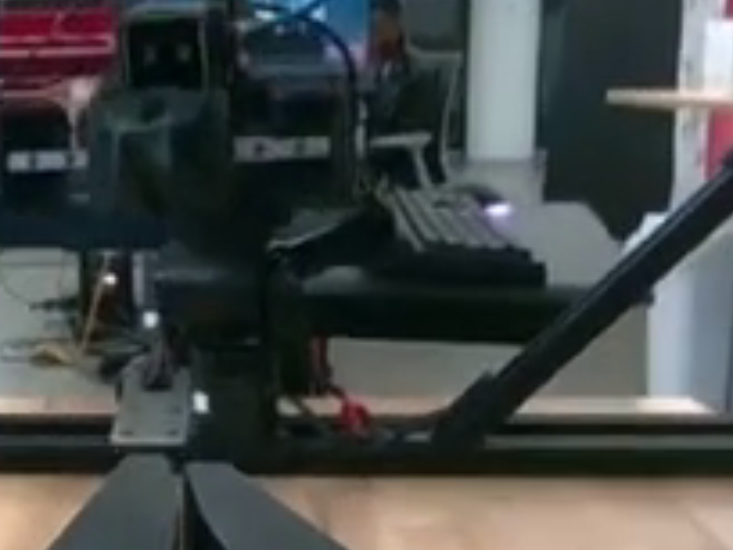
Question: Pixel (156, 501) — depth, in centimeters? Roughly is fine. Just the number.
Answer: 9

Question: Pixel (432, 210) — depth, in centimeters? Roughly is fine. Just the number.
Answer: 130

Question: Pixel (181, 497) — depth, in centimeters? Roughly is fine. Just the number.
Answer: 10

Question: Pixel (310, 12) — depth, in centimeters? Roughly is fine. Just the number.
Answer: 143

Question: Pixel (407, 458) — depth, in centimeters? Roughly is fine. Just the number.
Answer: 78

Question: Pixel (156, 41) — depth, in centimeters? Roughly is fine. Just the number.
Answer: 61

